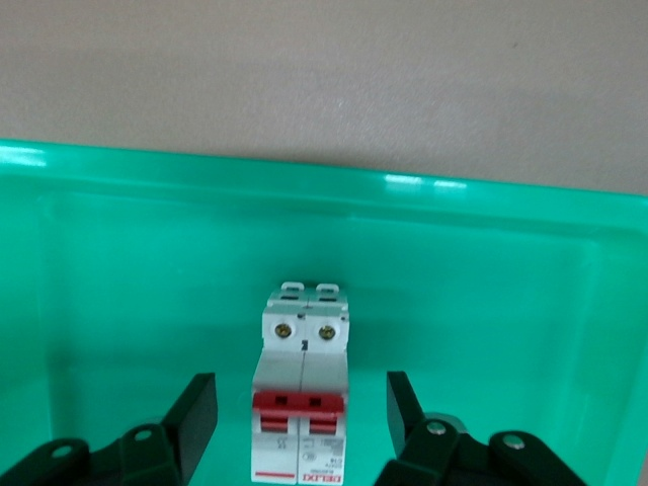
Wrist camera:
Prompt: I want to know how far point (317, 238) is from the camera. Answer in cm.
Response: 19.3 cm

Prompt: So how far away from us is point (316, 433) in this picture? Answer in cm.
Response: 13.8 cm

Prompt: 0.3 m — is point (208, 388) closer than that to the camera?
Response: Yes

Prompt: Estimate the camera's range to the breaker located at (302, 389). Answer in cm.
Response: 13.6 cm

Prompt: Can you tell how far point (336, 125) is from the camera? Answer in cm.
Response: 18.2 cm

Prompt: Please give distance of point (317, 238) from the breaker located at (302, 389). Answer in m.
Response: 0.078 m

